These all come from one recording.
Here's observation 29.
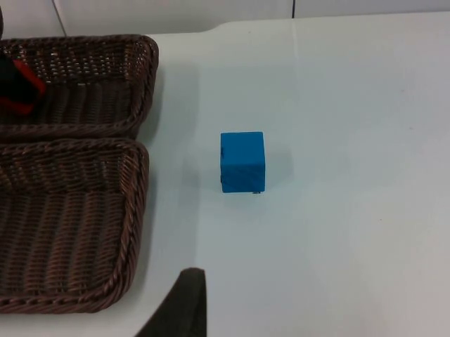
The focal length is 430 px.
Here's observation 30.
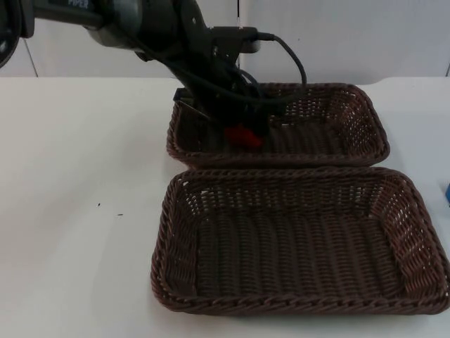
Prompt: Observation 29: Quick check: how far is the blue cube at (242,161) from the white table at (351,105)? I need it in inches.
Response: 8.1

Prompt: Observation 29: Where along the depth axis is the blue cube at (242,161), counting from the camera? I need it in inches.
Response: 17.8

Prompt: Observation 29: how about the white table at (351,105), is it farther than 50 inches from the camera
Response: Nope.

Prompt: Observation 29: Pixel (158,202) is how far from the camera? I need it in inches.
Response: 19.1

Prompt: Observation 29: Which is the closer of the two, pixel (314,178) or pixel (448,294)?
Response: pixel (448,294)

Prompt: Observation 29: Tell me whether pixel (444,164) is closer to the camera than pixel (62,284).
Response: Nope.

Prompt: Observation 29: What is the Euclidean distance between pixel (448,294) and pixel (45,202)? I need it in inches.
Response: 16.5

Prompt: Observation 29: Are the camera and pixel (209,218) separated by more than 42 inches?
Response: Nope.

